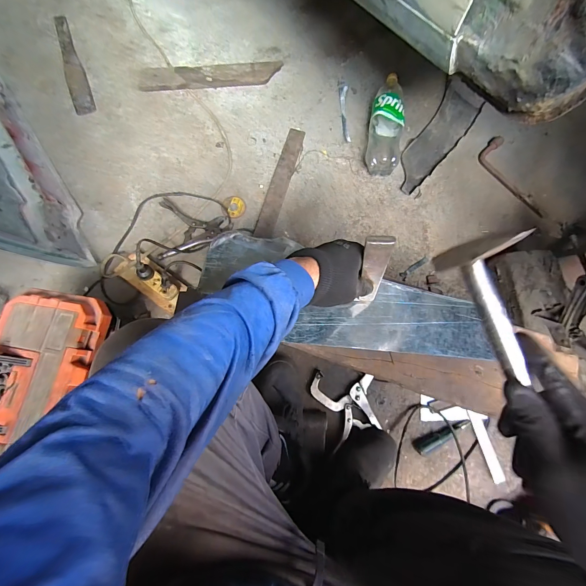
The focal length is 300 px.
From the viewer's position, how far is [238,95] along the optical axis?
3.193 ft

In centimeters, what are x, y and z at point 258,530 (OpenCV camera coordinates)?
(-4.1, 28.3, 35.1)

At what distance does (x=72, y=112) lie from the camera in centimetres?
92.8

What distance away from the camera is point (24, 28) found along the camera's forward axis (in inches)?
39.18

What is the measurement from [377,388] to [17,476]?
0.718 metres

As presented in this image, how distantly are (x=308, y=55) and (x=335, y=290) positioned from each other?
1.042 meters

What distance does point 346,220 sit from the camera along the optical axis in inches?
34.54

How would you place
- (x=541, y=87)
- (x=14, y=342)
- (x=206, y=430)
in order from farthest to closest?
(x=14, y=342) → (x=541, y=87) → (x=206, y=430)

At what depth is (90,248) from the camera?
813 millimetres

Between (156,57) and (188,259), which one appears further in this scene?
(156,57)

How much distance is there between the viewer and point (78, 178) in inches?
34.82

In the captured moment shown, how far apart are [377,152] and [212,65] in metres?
0.608

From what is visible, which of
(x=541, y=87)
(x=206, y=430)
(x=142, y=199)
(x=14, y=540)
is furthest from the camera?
(x=142, y=199)

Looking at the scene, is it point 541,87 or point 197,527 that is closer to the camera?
point 197,527

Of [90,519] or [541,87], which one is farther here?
[541,87]

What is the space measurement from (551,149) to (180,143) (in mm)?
1169

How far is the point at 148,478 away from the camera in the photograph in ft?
0.751

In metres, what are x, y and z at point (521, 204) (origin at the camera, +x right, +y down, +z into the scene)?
(0.689, -0.269, 0.928)

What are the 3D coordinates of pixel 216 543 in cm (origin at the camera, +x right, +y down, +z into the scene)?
(-8.4, 27.4, 32.1)

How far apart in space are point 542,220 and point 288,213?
0.757m

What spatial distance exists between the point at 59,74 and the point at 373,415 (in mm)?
1407

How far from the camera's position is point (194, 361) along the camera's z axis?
25.0 centimetres

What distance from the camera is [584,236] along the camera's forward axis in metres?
0.874
